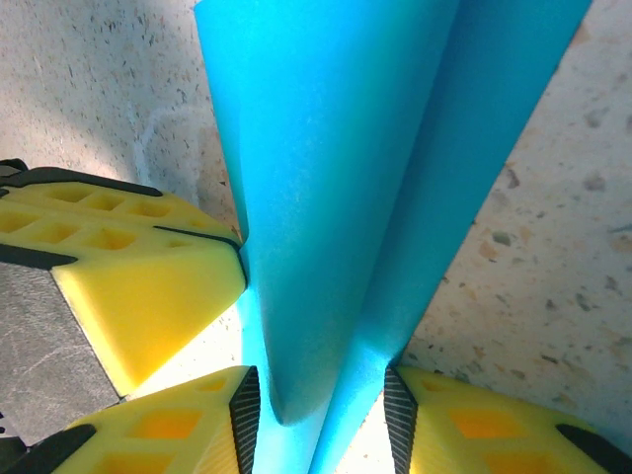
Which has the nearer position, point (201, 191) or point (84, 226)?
point (84, 226)

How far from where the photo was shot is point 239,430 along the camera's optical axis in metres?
0.07

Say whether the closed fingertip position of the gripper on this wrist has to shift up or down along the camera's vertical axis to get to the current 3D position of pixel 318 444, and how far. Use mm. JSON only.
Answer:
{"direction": "down", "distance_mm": 29}

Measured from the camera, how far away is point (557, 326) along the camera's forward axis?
0.202 ft

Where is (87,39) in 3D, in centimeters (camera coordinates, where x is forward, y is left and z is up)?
(15.9, 9.5, 8.3)

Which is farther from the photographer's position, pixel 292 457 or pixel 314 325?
pixel 292 457

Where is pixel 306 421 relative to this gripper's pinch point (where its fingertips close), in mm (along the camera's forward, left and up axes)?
(20, 5, -18)

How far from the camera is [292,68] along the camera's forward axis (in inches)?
2.85

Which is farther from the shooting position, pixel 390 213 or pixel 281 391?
pixel 281 391

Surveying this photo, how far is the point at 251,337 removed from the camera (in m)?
0.13

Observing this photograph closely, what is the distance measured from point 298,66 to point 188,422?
6.7 centimetres

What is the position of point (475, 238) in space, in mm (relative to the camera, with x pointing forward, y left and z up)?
(67, -27, 0)

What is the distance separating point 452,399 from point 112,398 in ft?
0.24

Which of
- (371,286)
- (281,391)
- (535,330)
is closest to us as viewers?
(535,330)

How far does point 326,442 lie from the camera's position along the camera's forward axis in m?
0.12

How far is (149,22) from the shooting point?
0.12m

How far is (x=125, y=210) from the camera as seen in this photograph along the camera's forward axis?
0.340 ft

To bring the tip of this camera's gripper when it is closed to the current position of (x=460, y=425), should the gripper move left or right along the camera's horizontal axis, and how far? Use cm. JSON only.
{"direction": "right", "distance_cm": 2.3}

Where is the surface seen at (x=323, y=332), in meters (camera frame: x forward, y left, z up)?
(0.094, -0.001, -0.022)

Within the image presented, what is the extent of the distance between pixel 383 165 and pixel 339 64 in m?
0.02

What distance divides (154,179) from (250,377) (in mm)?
102

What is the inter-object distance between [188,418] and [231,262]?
0.131 feet

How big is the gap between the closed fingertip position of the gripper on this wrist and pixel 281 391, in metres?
0.02

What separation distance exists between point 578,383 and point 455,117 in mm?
47

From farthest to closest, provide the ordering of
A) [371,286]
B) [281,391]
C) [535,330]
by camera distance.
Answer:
[281,391] > [371,286] > [535,330]

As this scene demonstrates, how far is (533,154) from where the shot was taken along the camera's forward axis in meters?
0.06

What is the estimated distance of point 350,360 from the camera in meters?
0.10
